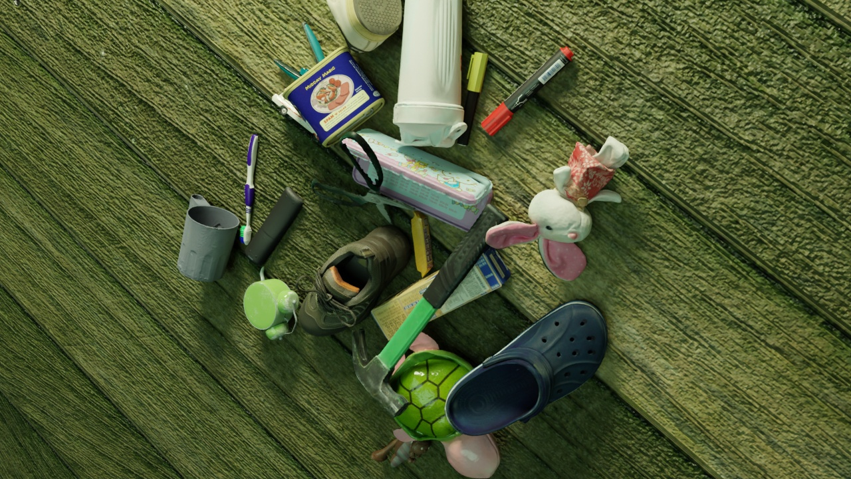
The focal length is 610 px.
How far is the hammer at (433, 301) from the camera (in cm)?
83.5
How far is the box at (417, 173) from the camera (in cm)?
84.5
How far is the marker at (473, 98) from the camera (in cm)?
82.8
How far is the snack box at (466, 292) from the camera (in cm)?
88.4
